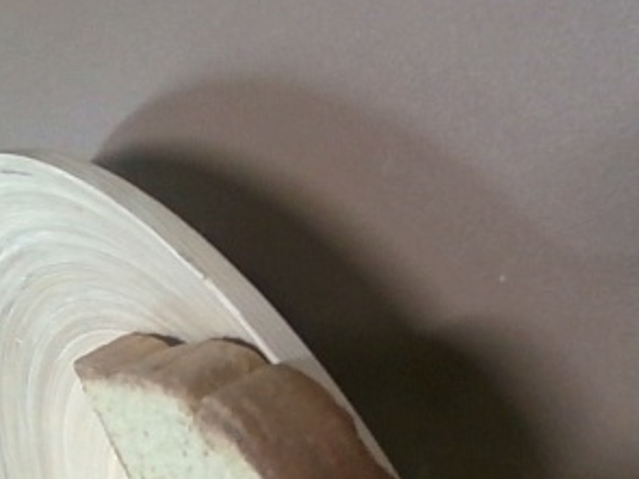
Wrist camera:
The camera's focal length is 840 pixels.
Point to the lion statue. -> not found
How far does the camera sit from point (213, 232)? -> 24.1 centimeters
Locate a plate and estimate the distance from the camera (cm). -> (7, 334), 30.5 centimeters
